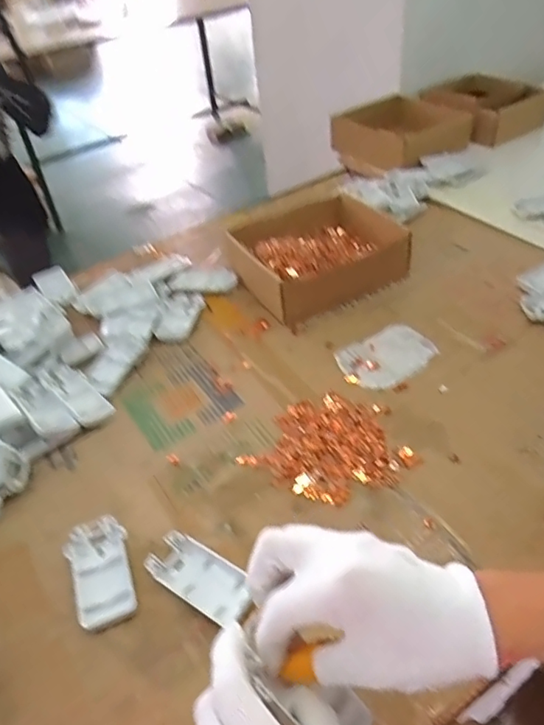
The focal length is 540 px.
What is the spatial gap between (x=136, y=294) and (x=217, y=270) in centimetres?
12.3

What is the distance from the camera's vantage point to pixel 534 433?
21.49 inches

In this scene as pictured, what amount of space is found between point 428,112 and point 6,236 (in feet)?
4.153

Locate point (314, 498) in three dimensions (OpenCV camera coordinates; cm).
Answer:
(4.0, 13.0, 51.4)

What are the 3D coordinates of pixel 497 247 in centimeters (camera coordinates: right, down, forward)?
(32.7, -16.7, 78.2)

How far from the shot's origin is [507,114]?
0.951 meters

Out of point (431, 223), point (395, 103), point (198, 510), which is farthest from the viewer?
point (395, 103)

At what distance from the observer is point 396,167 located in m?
0.971

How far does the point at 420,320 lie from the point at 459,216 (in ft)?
0.870

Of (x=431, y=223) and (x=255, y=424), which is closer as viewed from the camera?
(x=255, y=424)

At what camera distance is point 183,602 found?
45.1cm

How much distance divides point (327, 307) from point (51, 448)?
37.8cm

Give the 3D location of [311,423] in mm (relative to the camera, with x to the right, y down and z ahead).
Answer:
(42, 64, 570)

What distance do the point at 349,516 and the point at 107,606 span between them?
22.2 centimetres

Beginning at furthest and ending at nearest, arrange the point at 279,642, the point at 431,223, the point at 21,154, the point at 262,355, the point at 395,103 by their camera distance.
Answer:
the point at 21,154 → the point at 395,103 → the point at 431,223 → the point at 262,355 → the point at 279,642

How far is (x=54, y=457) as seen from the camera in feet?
1.894

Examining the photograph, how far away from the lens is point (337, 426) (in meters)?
0.561

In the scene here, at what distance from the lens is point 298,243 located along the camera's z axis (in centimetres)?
76.0

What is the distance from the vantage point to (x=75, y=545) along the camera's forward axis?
490 millimetres

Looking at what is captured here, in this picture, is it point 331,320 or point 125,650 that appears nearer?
point 125,650

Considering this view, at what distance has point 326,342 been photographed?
66.8cm

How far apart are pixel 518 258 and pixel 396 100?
506 millimetres

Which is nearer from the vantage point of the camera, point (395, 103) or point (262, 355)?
point (262, 355)
